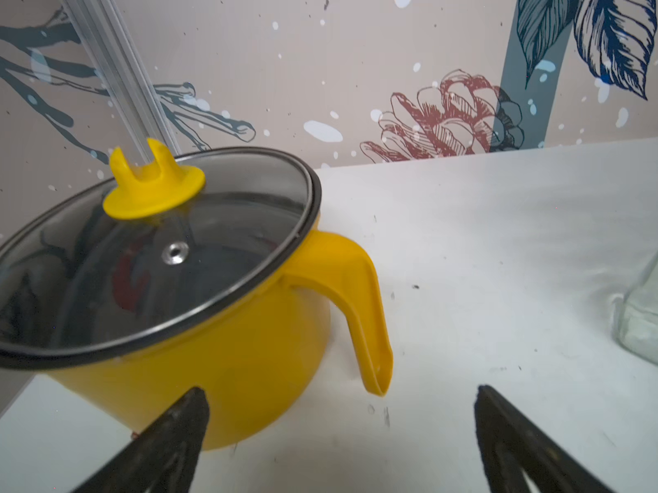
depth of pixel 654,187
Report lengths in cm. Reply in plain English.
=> Seen from the camera, pixel 654,187 lies at a depth of 31.8 cm.
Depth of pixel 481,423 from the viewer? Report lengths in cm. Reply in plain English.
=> The estimated depth of pixel 481,423 from the camera is 8.7 cm.
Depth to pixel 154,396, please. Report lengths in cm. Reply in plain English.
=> Pixel 154,396 sits 12.1 cm from the camera.
